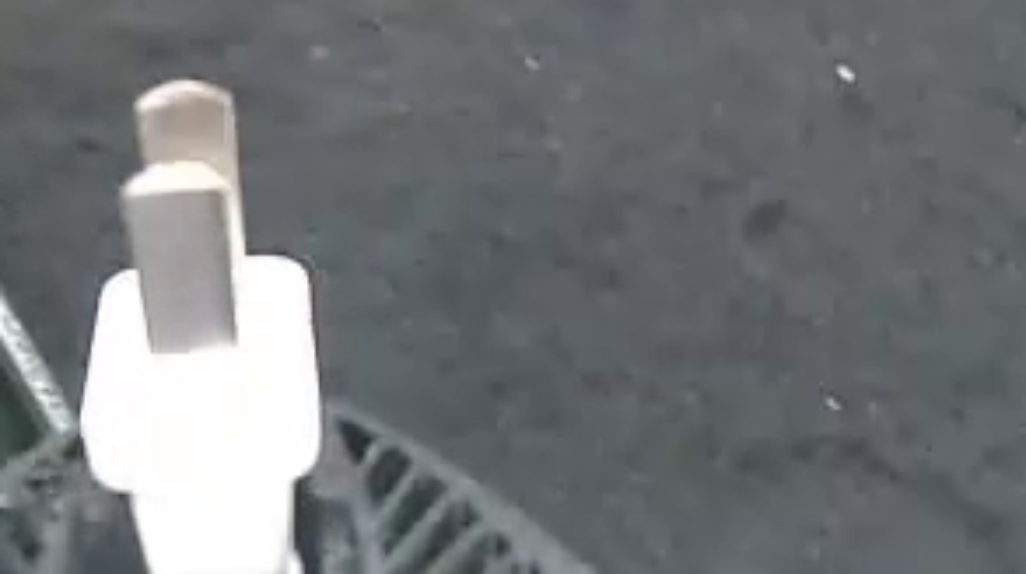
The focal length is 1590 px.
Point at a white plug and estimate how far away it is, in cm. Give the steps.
Pixel: (197, 418)
Edge pixels: (85, 441), (320, 441)
Apparent span = 320 - 85 = 235 px
Real span ≈ 1.6 cm
Depth = focal length × real span / apparent span = 1590 × 1.6 / 235 = 10.8 cm
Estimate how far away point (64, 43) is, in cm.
19.0
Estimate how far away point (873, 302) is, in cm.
20.1
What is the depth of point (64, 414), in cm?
17.5
